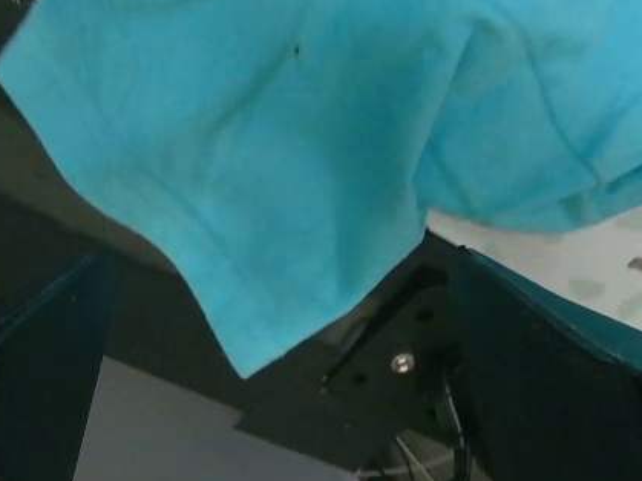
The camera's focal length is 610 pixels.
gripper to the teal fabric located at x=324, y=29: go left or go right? right
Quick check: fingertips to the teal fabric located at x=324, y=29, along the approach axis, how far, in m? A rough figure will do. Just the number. 0.06
